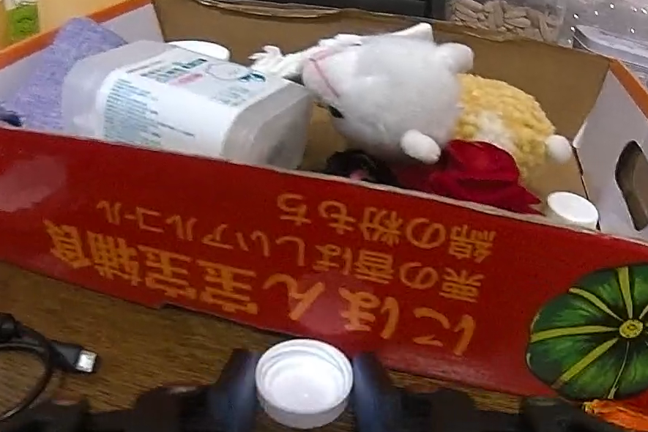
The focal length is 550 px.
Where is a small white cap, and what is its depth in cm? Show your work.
Pixel: (301, 376)
Edges: (304, 339), (304, 428)
Span in pixels = 428 - 339 = 89 px
True span ≈ 2.3 cm
Distance from the camera = focal length × true span / span in pixels = 550 × 2.3 / 89 = 14.2 cm
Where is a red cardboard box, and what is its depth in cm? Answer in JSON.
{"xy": [468, 293], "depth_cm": 14.7}
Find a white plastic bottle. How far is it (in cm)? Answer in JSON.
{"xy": [154, 95], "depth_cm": 18.0}
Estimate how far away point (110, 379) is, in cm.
16.7
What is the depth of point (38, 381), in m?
0.160
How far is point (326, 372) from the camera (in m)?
0.133
